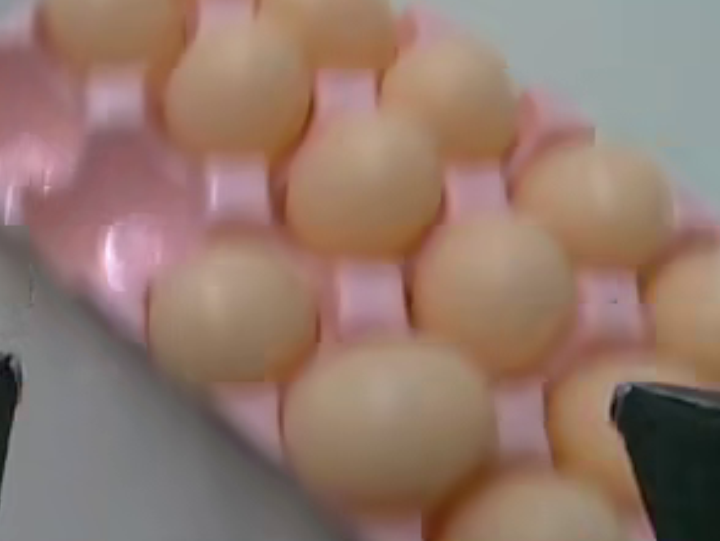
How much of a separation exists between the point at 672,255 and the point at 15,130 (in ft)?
0.63

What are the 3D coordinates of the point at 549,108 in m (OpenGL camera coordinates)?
(0.054, 0.046, -0.291)

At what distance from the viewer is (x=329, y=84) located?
277mm

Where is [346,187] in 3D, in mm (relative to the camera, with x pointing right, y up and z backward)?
(-4, 21, -252)

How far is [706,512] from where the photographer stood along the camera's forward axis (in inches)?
3.52

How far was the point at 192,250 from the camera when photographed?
0.846 feet

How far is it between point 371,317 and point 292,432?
0.04 meters

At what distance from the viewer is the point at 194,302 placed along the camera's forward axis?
8.96 inches

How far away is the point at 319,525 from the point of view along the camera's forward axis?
0.25 meters

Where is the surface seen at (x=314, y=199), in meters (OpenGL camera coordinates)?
(-0.012, 0.018, -0.254)

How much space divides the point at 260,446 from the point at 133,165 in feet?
0.28

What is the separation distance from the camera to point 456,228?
0.827 feet

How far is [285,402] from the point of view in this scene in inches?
8.97

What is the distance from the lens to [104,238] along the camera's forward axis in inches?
10.51

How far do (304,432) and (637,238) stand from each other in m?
0.11

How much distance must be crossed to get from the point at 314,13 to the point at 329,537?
0.15 m

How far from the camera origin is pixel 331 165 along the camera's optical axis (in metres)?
0.25

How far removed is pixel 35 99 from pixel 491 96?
132mm
